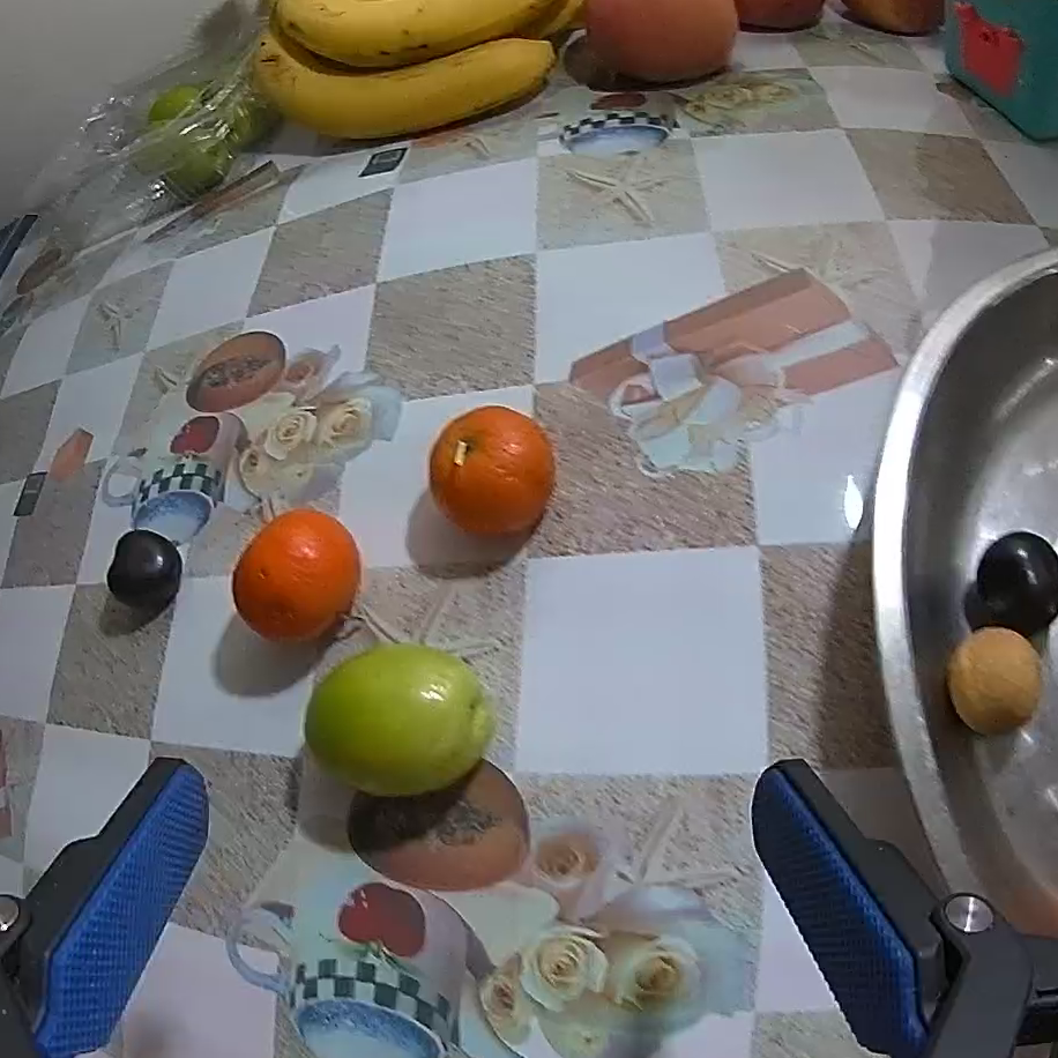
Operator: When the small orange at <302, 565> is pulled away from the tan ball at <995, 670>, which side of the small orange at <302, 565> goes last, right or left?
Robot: right
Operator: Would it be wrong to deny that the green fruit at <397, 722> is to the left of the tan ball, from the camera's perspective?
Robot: yes
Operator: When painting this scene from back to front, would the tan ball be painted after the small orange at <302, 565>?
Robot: yes
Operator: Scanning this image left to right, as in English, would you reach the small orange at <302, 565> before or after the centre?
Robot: before
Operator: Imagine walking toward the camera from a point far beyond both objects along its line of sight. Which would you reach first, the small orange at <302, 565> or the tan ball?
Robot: the small orange
